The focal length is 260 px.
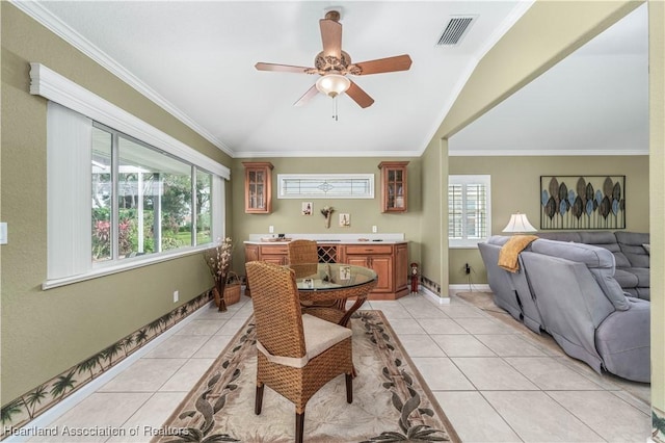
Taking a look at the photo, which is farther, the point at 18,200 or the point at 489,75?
the point at 489,75

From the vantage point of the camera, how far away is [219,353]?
242 cm

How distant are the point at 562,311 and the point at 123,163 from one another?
13.8ft

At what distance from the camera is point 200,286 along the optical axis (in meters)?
3.46

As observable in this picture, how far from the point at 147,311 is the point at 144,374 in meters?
0.61

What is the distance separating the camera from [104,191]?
7.04 feet

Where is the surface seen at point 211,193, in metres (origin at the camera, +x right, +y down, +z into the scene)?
(-1.92, -0.44, 4.06)

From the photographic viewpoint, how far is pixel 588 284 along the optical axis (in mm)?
1998

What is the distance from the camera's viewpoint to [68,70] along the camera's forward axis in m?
1.77

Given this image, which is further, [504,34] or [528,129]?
[528,129]

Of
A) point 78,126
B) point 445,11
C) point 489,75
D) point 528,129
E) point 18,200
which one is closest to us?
point 18,200

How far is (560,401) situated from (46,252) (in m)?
3.55

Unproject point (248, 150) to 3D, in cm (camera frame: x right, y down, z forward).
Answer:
(-150, -128, 459)

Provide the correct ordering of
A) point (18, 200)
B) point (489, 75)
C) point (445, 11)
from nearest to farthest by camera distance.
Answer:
point (18, 200)
point (445, 11)
point (489, 75)

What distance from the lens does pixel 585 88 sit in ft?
11.0

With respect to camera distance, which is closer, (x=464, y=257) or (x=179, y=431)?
(x=179, y=431)

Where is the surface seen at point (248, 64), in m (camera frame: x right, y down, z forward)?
(-0.84, -1.58, 2.58)

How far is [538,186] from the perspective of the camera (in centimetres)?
466

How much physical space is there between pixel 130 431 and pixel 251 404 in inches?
27.1

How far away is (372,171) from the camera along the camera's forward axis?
15.6 feet

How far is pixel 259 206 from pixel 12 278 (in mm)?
3141

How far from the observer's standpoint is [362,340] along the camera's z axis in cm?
266

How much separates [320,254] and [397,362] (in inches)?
90.3
